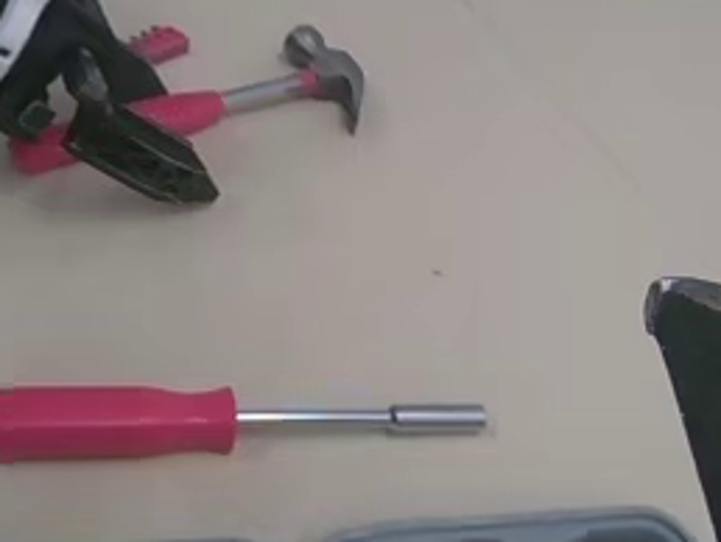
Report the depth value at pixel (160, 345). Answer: Approx. 38.8 cm.
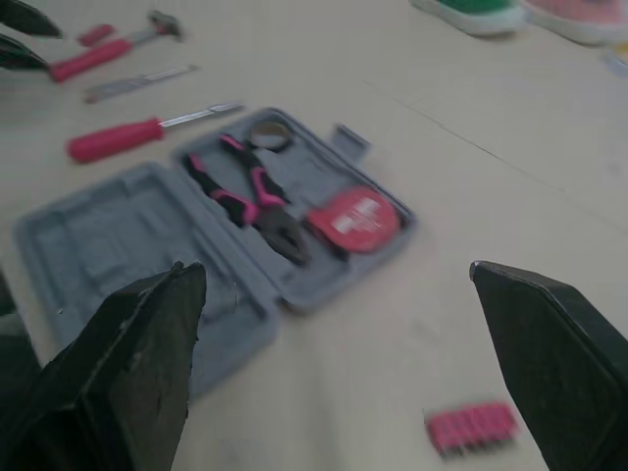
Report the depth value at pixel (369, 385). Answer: Approx. 23.0 cm.
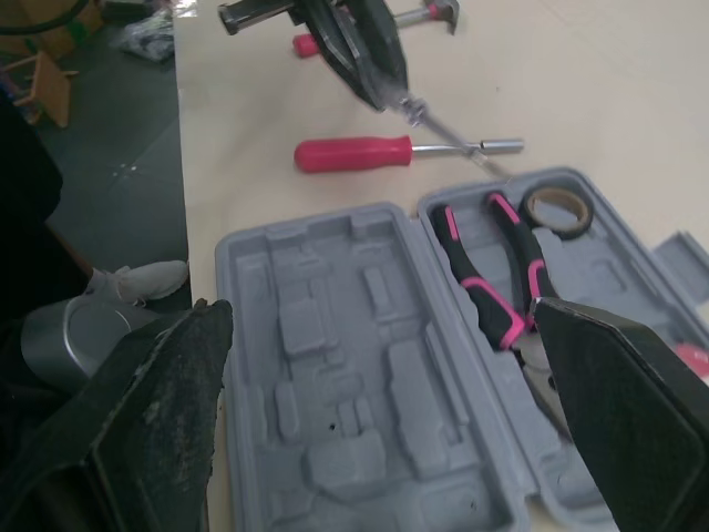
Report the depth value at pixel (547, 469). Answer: Approx. 19.6 cm.
